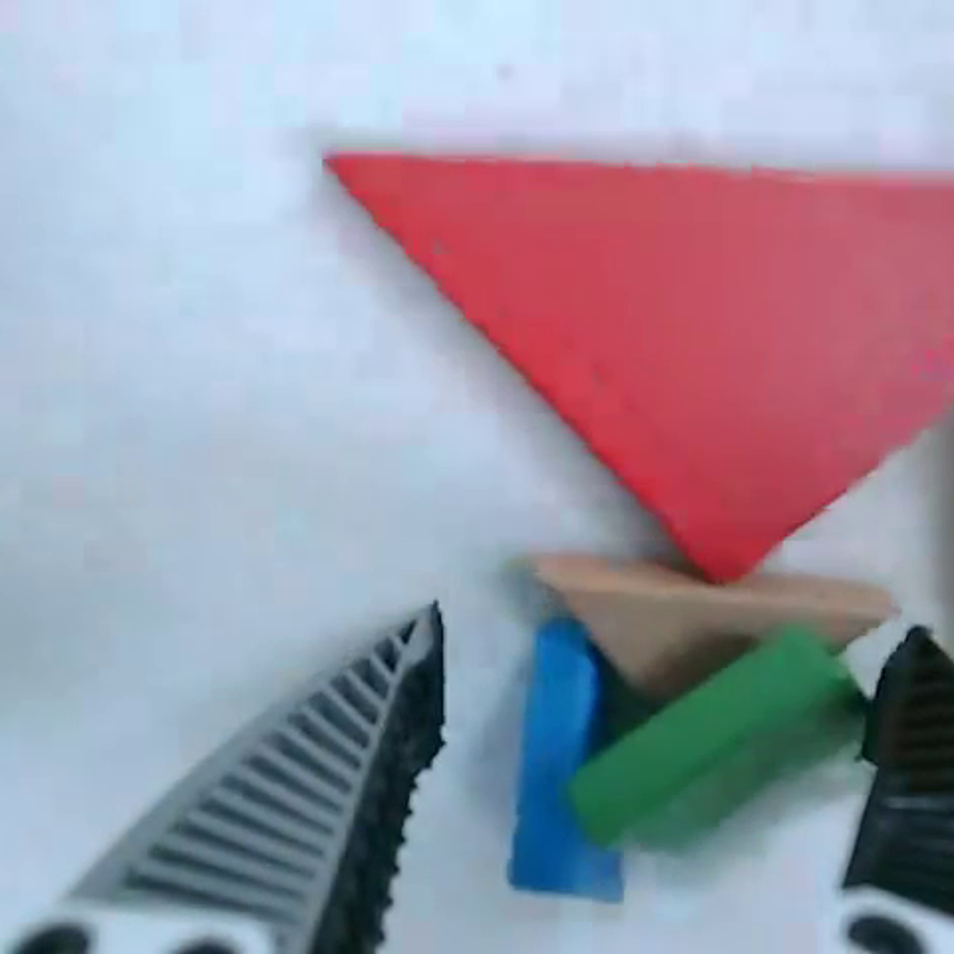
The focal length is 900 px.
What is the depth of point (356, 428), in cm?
12.0
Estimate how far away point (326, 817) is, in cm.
8.7
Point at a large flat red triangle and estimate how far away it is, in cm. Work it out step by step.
Pixel: (756, 338)
Endpoints: (711, 575), (730, 170)
Size in pixels = √((730 - 711)² + (575 - 170)²) = 405 px
Real size ≈ 5.2 cm
Distance = focal length · real size / size in pixels = 900 · 5.2 / 405 = 11.6 cm
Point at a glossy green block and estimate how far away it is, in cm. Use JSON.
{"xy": [716, 738], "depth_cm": 11.2}
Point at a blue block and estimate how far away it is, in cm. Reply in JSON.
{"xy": [561, 764], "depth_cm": 12.2}
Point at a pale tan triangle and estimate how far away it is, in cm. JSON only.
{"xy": [696, 607], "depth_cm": 11.9}
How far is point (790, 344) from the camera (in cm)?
11.5
